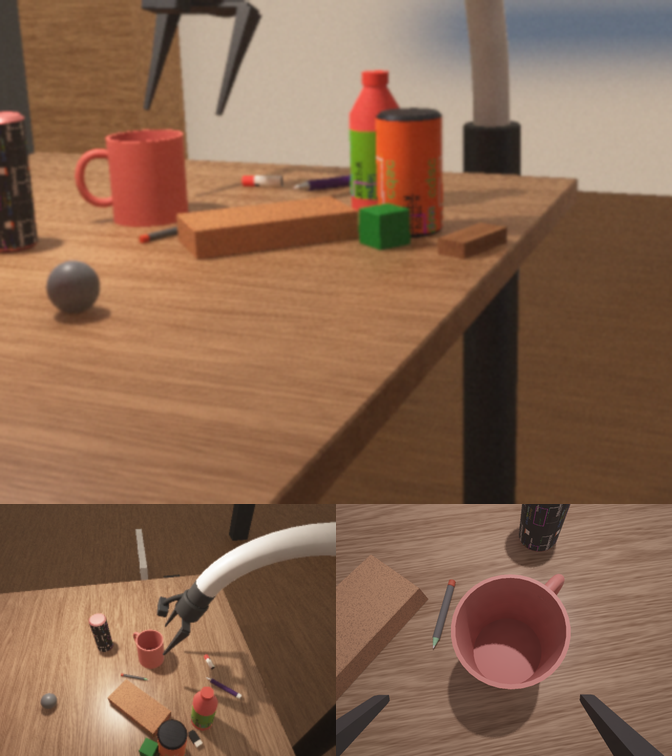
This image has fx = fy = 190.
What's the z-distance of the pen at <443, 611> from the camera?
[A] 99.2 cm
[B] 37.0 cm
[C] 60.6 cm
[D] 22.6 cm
D

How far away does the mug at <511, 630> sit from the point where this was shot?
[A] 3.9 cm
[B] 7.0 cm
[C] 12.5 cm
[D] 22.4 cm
D

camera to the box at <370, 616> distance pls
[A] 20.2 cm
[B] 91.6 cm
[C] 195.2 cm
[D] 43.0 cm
A

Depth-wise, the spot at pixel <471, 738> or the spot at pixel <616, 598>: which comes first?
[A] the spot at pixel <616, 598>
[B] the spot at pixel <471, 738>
B

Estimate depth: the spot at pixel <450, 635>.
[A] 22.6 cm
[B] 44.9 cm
A

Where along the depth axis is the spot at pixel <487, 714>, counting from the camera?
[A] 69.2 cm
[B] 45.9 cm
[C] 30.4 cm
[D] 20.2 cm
D

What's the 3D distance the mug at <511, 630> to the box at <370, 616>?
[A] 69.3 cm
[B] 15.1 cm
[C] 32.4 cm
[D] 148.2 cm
B

